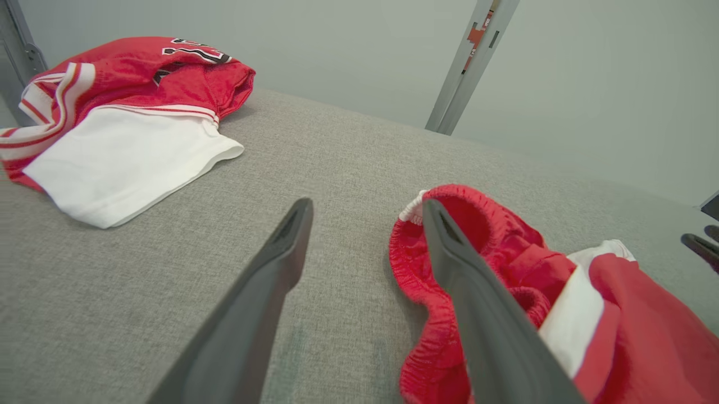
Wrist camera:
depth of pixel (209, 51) 27.8 cm.
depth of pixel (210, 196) 20.8 cm.
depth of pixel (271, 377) 13.4 cm.
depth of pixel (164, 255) 16.6 cm.
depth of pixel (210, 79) 28.0 cm.
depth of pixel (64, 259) 15.0 cm.
